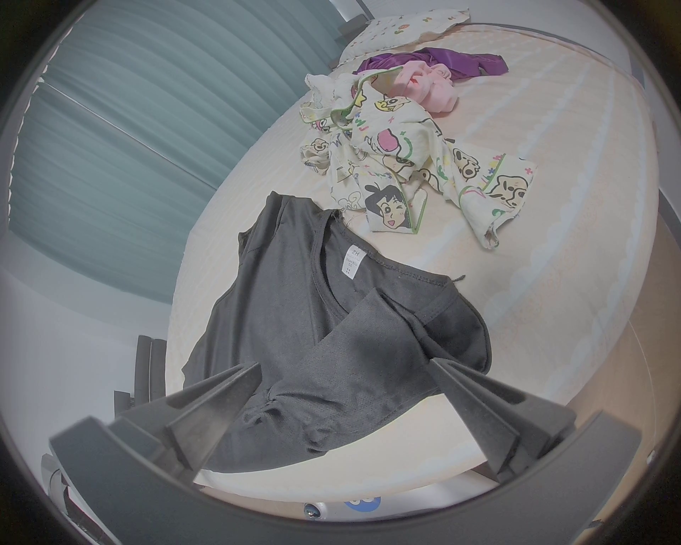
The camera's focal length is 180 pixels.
Q: What's the depth of the point at (181, 187) in this frame, in inches? Digits only.
A: 44.2
Q: Work out how far the point at (367, 423) is from the point at (181, 187). Measure in inches. Digits only.
A: 72.4
Q: What's the camera's distance to the point at (367, 423), in inches? Digits only.
A: 4.8
Q: The point at (241, 372) — depth, in inches? Digits only.
A: 2.8
Q: Give me the range from the camera to the point at (369, 350). Measure in inches. Digits only.
A: 5.7
Q: Need depth of the point at (324, 362) from the camera. Measure in inches. Digits only.
A: 6.3
Q: Depth of the point at (199, 207) from the viewer, in inches? Digits only.
A: 51.7
Q: Give me the direct distance from the point at (241, 372) to the point at (280, 164). Measure in inches. Digits only.
A: 21.0
